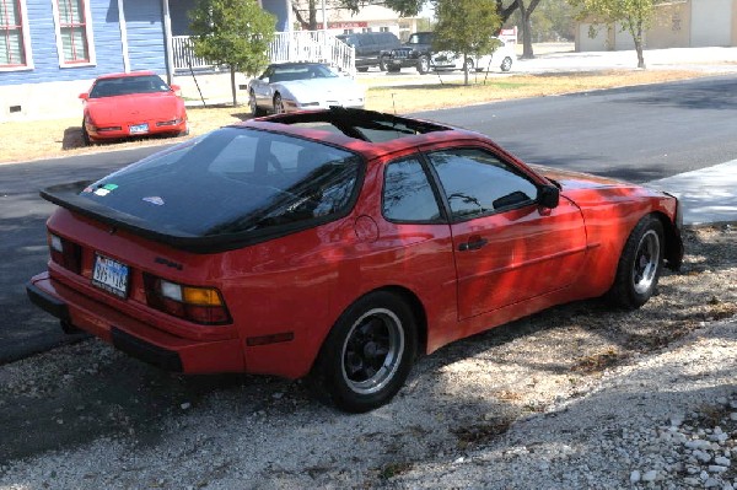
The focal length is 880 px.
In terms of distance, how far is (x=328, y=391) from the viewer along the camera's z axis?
4.55 metres

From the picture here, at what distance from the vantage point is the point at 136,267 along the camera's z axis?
14.0ft

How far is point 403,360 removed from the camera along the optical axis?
4.80 m

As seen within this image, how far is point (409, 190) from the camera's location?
4875 mm

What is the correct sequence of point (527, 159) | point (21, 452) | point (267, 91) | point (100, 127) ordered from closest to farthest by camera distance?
point (21, 452) → point (527, 159) → point (100, 127) → point (267, 91)

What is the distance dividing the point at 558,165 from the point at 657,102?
11349 mm

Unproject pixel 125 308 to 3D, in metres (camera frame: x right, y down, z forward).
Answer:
(-1.21, 0.32, 4.39)

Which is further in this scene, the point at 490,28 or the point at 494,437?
the point at 490,28

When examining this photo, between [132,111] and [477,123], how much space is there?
7.30 m

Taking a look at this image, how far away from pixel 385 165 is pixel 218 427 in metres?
1.65

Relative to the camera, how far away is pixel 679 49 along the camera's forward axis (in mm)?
62500

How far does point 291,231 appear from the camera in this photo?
14.0 feet

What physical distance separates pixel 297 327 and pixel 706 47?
221 ft

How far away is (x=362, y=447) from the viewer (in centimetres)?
432

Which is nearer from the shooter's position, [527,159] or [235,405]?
[235,405]

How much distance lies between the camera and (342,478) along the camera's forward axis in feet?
13.1

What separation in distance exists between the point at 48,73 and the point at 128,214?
2145cm

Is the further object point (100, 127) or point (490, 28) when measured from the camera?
point (490, 28)

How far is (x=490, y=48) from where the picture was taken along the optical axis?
2988 cm

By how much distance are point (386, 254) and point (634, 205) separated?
2360 millimetres

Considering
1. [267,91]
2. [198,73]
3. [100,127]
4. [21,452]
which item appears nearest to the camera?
[21,452]

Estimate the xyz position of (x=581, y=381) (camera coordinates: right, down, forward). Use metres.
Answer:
(1.25, 0.80, 5.14)

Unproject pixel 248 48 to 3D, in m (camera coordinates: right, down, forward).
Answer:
(-3.20, -5.25, 23.47)
